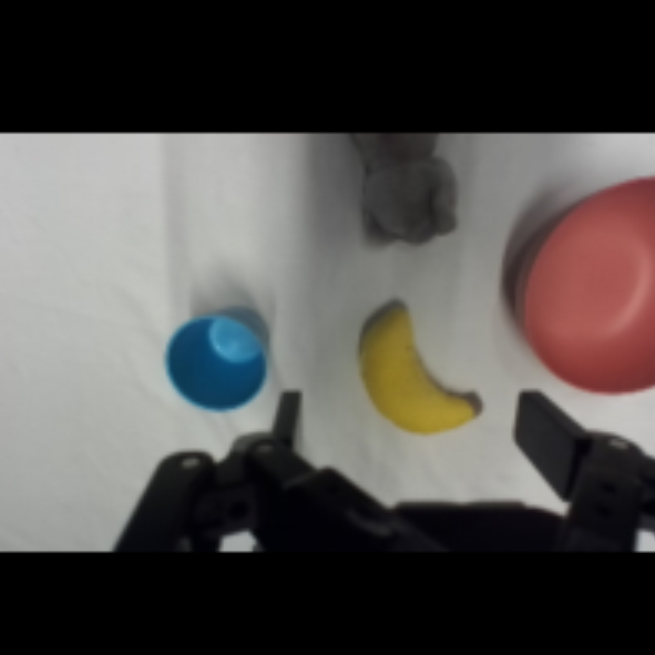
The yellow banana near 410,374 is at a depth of 355mm.
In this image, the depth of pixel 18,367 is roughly 399mm.
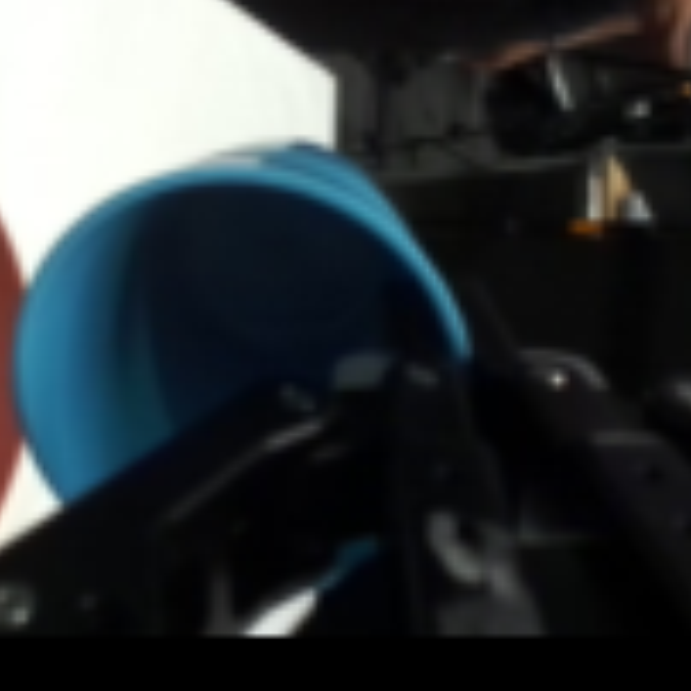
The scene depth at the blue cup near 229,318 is 197mm.
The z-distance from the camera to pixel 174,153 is 454mm.
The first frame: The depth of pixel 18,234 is 368mm.
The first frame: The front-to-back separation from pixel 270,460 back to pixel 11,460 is 326mm.
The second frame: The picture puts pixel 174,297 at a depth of 187mm.
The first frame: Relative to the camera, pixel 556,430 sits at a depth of 119mm.
